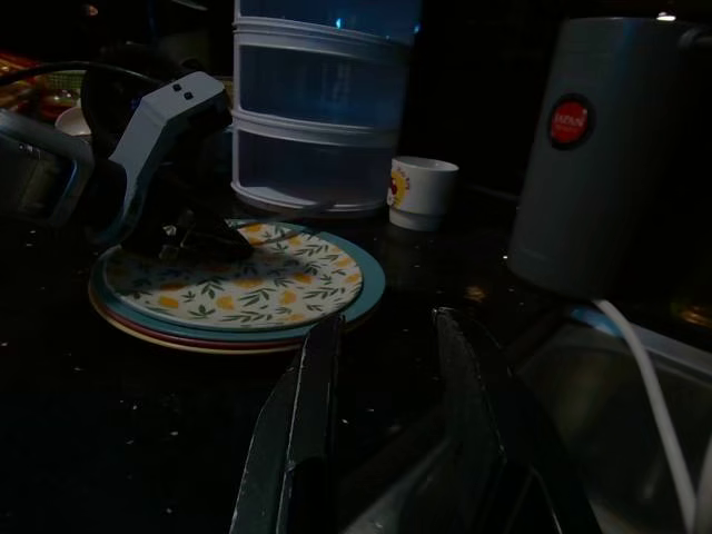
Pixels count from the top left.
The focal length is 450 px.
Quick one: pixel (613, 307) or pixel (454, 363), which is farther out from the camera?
Pixel (613, 307)
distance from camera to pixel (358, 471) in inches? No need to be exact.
~9 inches
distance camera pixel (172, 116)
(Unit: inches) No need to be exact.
~11 inches
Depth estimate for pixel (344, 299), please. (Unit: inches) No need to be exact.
~11 inches
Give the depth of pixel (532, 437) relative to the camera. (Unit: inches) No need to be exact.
~3 inches
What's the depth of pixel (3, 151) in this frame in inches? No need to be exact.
~9 inches
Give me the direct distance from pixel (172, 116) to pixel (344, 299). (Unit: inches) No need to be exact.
~6 inches
